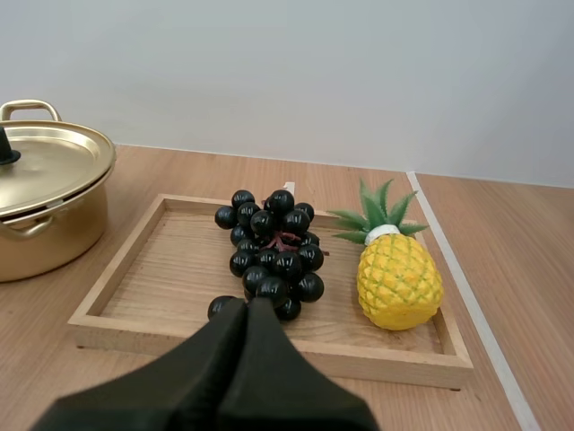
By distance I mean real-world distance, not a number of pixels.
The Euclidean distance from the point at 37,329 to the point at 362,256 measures 24.0cm.
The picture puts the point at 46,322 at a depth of 25.0cm.
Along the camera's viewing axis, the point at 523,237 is 38.0cm out.
